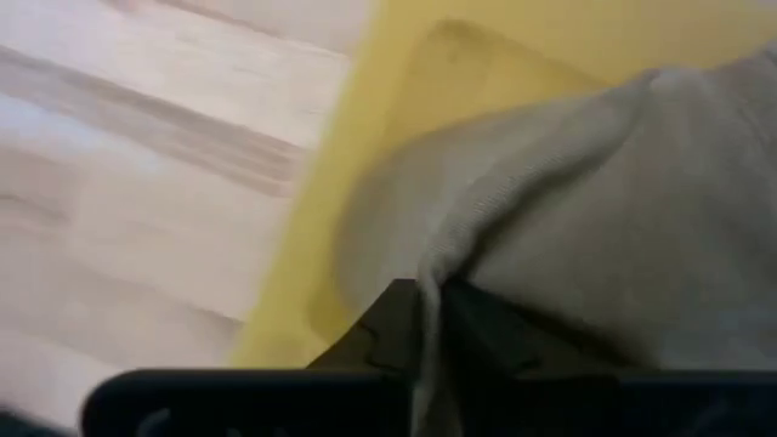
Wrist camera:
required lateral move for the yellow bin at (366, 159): left
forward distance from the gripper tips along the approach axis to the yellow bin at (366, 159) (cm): 9
